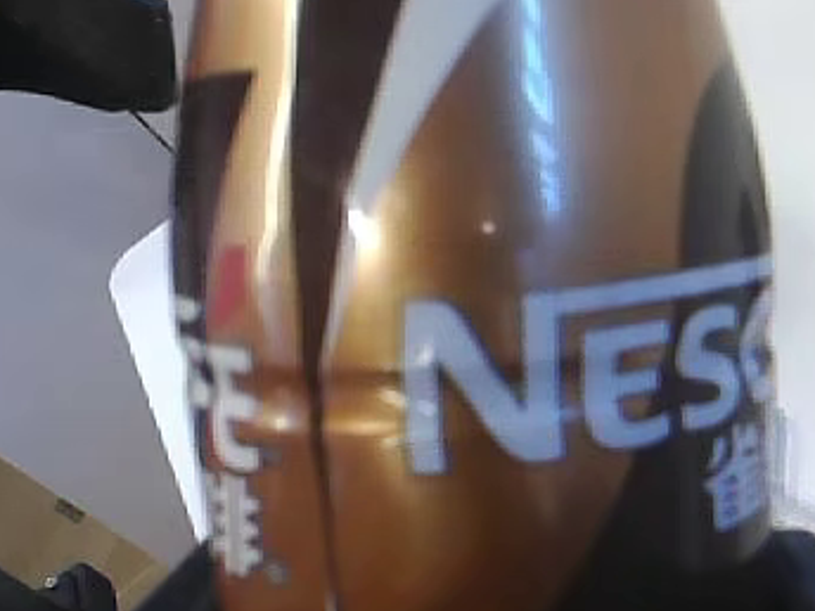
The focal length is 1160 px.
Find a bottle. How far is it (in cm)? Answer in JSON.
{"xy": [475, 266], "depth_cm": 8.4}
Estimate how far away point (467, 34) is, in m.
0.08
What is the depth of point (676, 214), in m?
0.09
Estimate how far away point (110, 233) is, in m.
1.31
